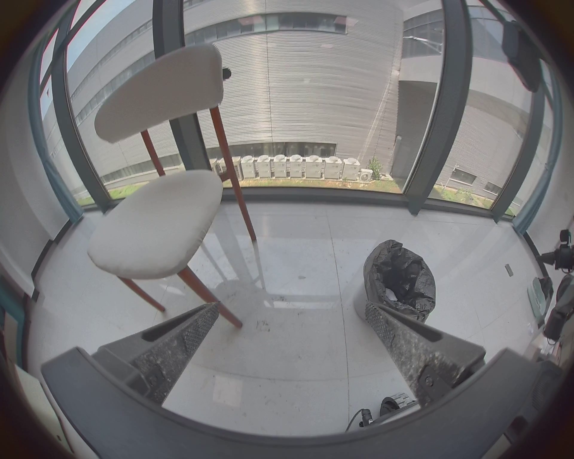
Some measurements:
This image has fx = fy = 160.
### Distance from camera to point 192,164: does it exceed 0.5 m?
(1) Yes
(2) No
1

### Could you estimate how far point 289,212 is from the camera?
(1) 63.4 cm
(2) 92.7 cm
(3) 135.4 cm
2

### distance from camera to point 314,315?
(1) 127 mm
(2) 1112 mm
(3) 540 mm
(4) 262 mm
3

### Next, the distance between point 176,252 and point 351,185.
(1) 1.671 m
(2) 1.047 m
2

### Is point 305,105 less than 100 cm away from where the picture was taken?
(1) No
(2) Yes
2

